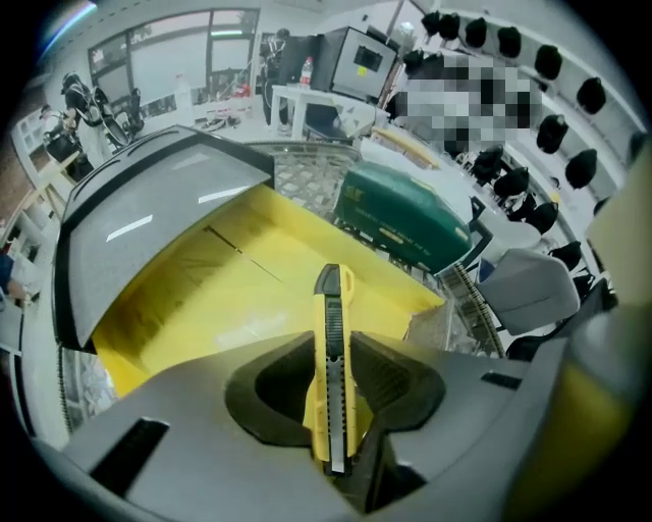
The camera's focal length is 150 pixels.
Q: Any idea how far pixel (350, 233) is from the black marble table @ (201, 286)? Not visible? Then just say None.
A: None
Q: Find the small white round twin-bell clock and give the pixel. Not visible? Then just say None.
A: None
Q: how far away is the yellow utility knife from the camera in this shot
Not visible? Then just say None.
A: 0.087 meters
